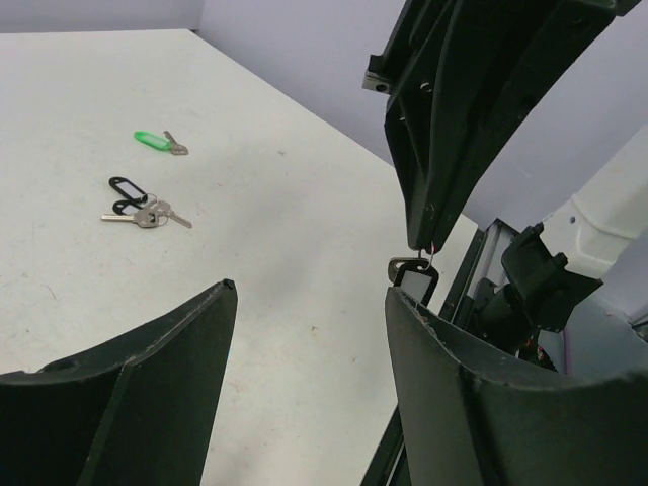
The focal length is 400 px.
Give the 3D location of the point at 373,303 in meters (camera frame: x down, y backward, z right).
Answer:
(0.064, -0.458, 0.059)

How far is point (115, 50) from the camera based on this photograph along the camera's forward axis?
636 millimetres

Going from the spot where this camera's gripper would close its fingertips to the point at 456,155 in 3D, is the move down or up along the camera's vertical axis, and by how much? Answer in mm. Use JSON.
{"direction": "up", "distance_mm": 59}

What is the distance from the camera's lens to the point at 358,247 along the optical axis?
521mm

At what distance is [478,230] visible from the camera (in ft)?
2.281

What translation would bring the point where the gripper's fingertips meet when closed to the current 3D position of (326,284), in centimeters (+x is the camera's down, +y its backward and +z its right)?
(2.4, -30.1, 1.0)

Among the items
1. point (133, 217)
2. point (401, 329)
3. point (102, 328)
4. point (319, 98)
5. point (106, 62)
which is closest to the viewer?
point (401, 329)

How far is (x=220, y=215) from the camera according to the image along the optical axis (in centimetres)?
46.1

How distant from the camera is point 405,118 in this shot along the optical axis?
0.664ft

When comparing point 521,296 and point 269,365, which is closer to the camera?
point 269,365

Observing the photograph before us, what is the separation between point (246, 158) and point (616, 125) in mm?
547

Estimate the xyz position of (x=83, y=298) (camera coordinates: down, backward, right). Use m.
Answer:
(0.042, -0.327, -0.198)

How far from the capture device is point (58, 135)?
17.71 inches

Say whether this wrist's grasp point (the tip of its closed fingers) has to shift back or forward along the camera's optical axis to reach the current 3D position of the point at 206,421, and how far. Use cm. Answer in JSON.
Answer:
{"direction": "back", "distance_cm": 3.5}

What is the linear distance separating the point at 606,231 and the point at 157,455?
40.7cm

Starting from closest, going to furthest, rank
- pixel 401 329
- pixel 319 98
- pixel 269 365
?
1. pixel 401 329
2. pixel 269 365
3. pixel 319 98

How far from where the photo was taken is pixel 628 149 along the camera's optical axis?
0.347 metres

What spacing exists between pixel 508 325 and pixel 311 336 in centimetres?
23.4

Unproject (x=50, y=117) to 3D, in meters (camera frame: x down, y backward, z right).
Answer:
(-0.153, -0.465, -0.321)

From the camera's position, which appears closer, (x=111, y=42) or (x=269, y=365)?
(x=269, y=365)

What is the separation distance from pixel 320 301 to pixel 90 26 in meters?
0.617

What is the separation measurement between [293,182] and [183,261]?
223 millimetres

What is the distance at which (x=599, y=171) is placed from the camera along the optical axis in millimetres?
372

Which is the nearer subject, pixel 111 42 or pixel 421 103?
pixel 421 103

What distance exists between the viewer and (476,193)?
0.731 meters

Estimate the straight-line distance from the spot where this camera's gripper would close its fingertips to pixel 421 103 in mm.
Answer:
118

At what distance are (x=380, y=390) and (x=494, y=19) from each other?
321mm
